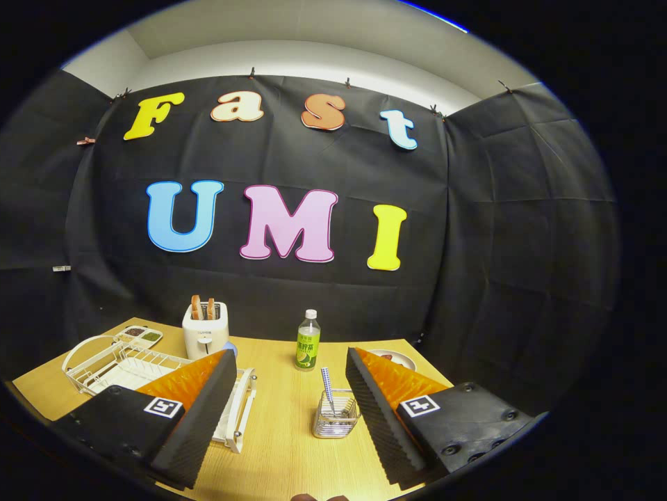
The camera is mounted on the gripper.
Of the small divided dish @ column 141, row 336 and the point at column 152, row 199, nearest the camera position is the small divided dish @ column 141, row 336.
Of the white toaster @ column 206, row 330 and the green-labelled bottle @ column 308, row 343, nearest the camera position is the white toaster.
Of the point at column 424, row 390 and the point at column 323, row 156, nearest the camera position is the point at column 424, row 390.
